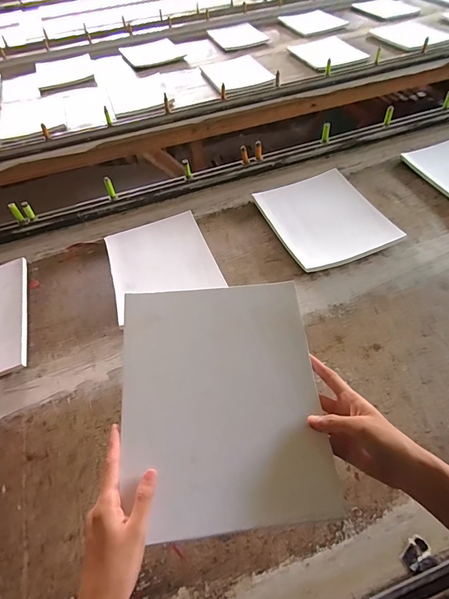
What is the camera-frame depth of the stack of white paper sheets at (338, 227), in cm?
77.8
